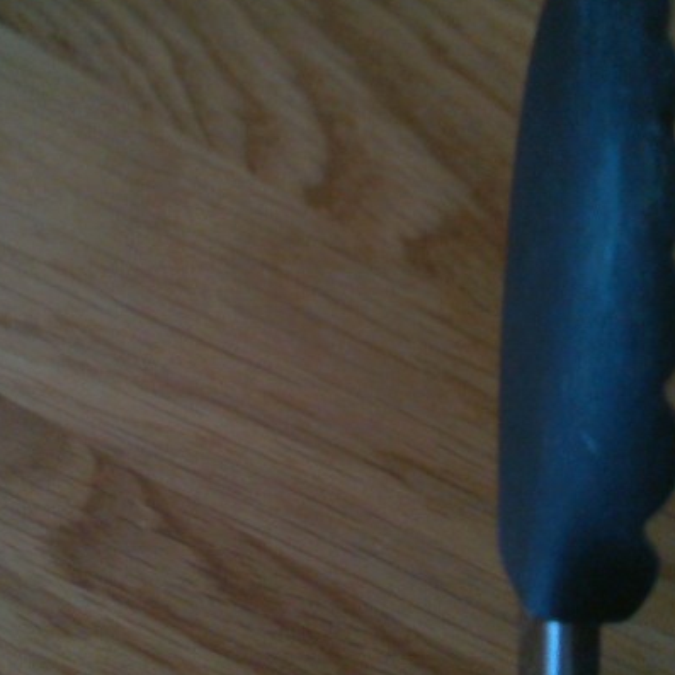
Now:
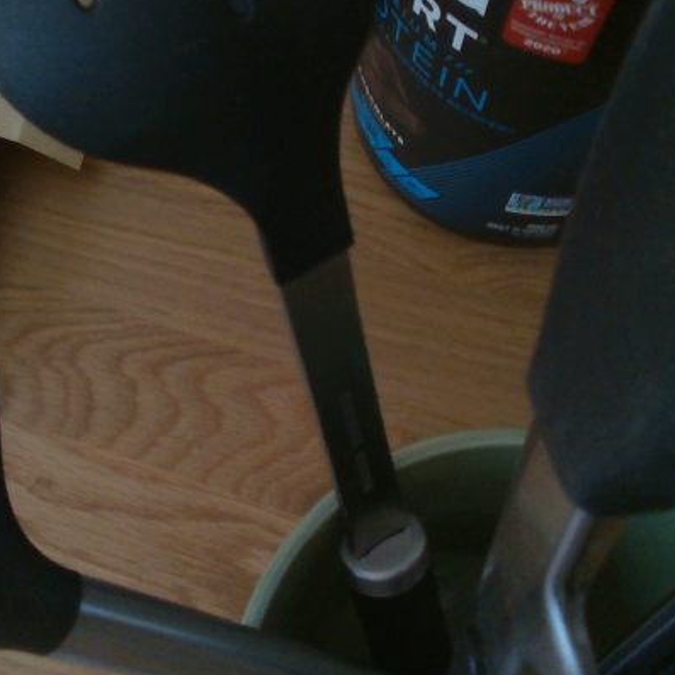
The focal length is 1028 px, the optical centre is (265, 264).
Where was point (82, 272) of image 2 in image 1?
out of view
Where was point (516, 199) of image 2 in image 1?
out of view
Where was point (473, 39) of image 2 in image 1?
out of view
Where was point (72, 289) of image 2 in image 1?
out of view
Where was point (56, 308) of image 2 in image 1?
out of view
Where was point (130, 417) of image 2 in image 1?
out of view
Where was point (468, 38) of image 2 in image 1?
out of view
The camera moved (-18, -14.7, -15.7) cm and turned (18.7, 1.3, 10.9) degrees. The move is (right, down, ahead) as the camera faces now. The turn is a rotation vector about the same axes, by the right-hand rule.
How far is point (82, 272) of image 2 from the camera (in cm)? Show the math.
Match in image 1: out of view, so can't triangulate
Depth by eye ≈ 38.5 cm
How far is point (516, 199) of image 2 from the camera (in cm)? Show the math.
Match in image 1: out of view, so can't triangulate
Depth by eye ≈ 32.6 cm
